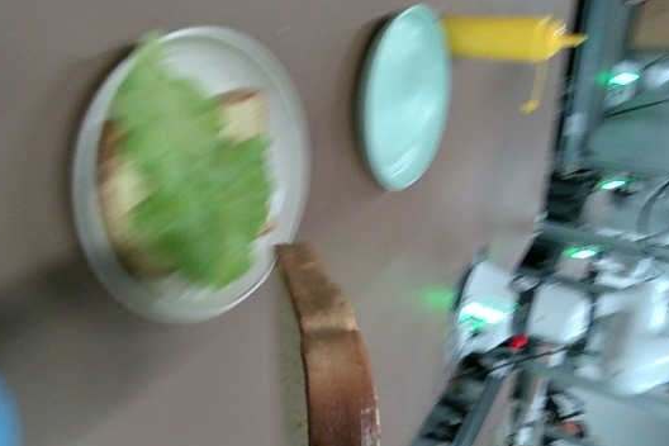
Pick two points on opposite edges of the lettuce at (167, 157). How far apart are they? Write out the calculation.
Actual size: about 13.1 cm
Edges: (112, 106), (254, 238)
Apparent size = sqrt((254 - 112)^2 + (238 - 106)^2) = 194 px
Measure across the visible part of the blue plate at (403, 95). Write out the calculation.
Actual size: about 20.4 cm
Edges: (397, 189), (410, 7)
Apparent size = sqrt((410 - 397)^2 + (189 - 7)^2) = 182 px
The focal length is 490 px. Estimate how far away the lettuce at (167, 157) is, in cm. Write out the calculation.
Distance from the camera = focal length * actual size / apparent size = 490 * 13.1 / 194 = 33.1 cm
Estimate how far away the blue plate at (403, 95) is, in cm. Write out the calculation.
Distance from the camera = focal length * actual size / apparent size = 490 * 20.4 / 182 = 54.9 cm
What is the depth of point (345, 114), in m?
0.52
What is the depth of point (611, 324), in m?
0.97
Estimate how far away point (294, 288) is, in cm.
15.0
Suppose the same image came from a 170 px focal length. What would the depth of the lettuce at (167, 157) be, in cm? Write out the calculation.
Distance from the camera = focal length * actual size / apparent size = 170 * 13.1 / 194 = 11.5 cm
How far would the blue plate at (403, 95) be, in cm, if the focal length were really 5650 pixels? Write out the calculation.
Distance from the camera = focal length * actual size / apparent size = 5650 * 20.4 / 182 = 633.3 cm
